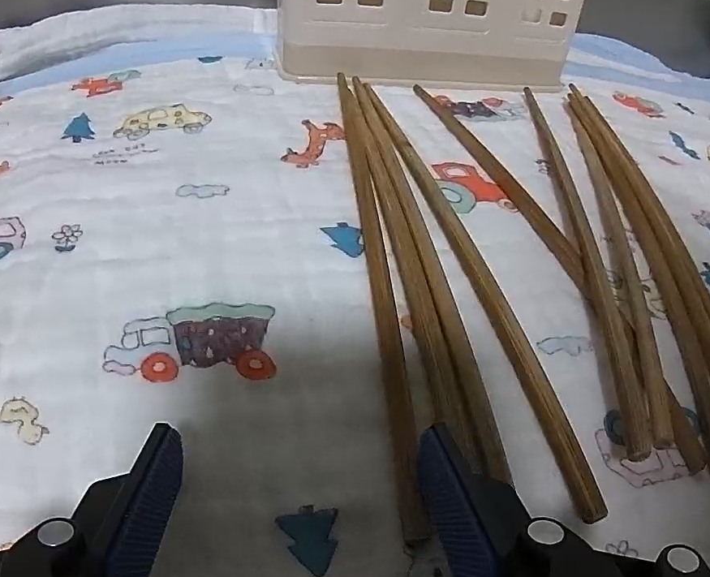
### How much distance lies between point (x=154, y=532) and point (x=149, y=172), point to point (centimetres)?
about 16.2 cm

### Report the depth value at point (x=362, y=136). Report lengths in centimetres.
about 22.6 cm

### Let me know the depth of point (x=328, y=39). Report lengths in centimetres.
about 25.3 cm

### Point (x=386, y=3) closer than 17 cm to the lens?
no

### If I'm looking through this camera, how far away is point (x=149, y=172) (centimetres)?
about 20.1 cm

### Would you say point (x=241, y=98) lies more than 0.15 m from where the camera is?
yes

